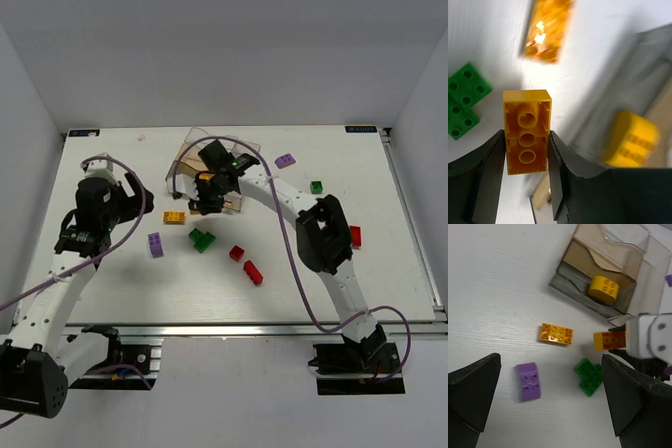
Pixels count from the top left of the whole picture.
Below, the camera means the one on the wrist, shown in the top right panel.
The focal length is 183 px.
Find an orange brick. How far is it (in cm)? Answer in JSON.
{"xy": [527, 117], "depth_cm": 12.8}
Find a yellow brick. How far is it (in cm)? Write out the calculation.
Location: (630, 139)
Opposite edges: (609, 135), (654, 148)
Span in pixels = sqrt((654 - 609)^2 + (148 - 135)^2) = 47 px
Real span: about 4.7 cm
Depth = focal length * real span / span in pixels = 183 * 4.7 / 47 = 18.3 cm
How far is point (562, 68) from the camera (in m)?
0.191
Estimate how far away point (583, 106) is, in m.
0.209
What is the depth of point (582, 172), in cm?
6.9
